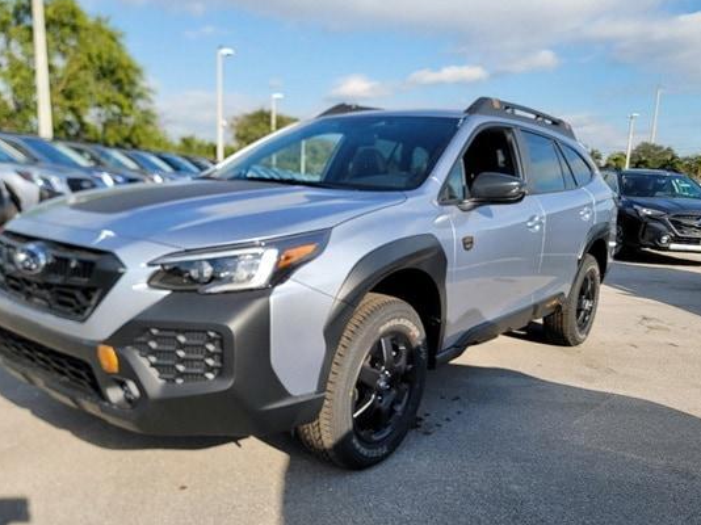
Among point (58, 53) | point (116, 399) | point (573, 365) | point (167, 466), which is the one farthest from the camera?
point (58, 53)

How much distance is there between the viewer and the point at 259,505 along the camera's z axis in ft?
7.90

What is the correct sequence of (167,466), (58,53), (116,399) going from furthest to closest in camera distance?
1. (58,53)
2. (167,466)
3. (116,399)

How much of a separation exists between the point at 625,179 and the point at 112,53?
23.8 metres

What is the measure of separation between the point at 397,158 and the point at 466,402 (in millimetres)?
1505

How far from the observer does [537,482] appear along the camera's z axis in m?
2.71

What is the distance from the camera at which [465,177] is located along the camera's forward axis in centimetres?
332

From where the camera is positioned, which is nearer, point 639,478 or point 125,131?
point 639,478

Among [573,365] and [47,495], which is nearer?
[47,495]

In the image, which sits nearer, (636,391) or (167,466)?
(167,466)

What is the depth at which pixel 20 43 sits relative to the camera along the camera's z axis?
83.6ft

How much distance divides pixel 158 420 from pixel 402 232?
1.29 meters

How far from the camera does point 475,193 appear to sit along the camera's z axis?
3058mm

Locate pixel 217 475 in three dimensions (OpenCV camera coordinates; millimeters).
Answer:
(-591, 947, 2615)

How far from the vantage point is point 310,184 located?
3177 millimetres

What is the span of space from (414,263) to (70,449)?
184 cm

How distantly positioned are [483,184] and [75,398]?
6.87 ft

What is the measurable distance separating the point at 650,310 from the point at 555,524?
16.0ft

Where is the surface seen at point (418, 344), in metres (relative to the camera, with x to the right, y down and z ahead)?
(0.32, 0.39, 2.88)

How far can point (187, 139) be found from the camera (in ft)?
143

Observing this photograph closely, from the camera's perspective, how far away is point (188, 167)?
16.8m

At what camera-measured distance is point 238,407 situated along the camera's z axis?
214cm

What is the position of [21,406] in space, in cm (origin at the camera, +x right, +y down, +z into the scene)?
(-180, 78, 320)
